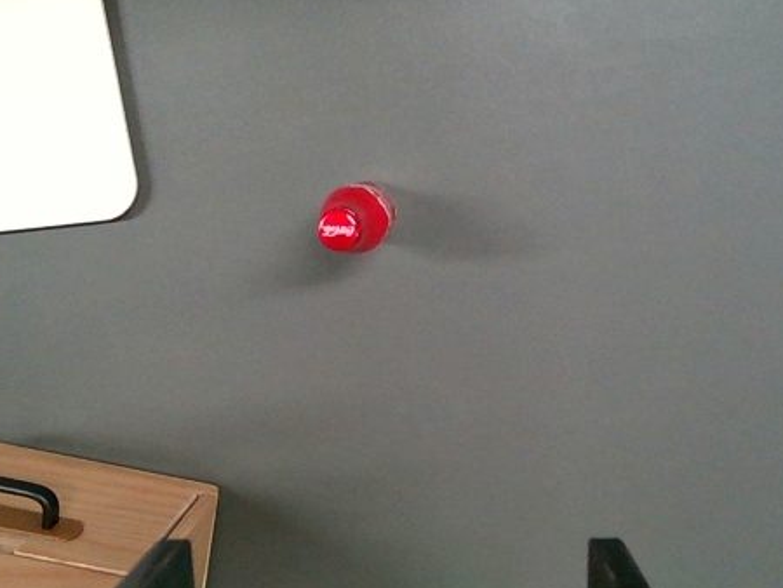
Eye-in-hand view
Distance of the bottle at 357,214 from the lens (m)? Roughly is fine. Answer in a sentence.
That's 0.45m.
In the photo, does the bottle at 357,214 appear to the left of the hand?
Yes
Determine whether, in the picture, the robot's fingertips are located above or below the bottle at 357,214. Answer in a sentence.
The robot's fingertips appear below the bottle at 357,214 in the picture.
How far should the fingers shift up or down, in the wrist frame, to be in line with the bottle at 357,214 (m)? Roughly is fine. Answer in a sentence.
The bottle at 357,214 is 0.09m up.
